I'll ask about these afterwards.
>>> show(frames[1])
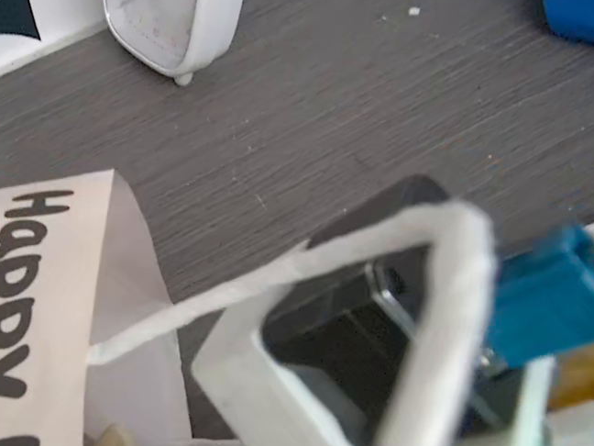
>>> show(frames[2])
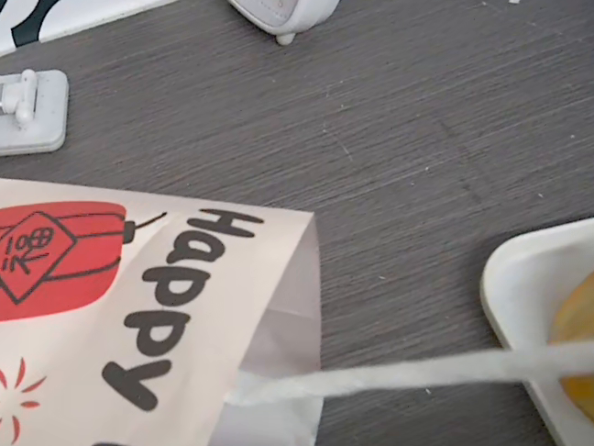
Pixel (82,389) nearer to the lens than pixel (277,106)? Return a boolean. true
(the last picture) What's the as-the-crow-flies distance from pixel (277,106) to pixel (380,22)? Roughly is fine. The distance is about 4 in.
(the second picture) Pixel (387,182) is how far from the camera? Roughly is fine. About 16 in from the camera.
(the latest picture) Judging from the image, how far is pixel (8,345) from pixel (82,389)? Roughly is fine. I'd say 1 in.
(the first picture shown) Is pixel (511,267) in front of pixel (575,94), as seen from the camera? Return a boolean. true
